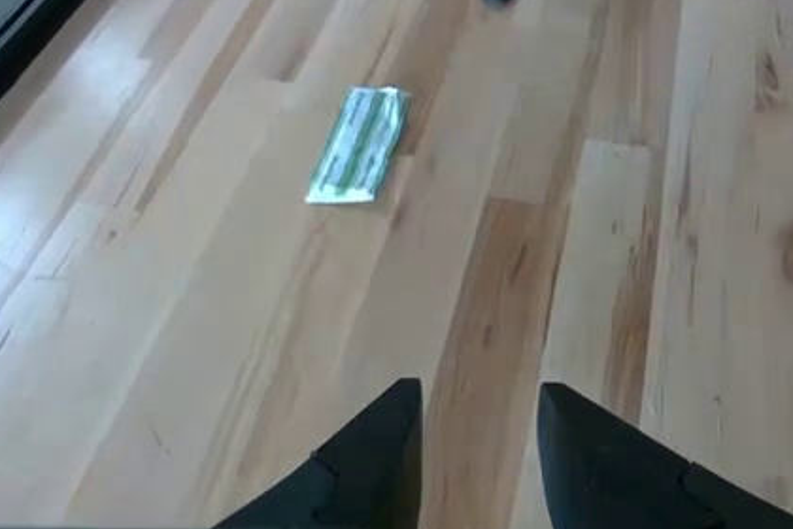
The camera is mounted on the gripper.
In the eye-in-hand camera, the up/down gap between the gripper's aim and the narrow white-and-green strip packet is 9 mm up.
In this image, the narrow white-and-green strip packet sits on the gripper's left.
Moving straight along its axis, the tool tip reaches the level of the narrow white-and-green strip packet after 242 mm.
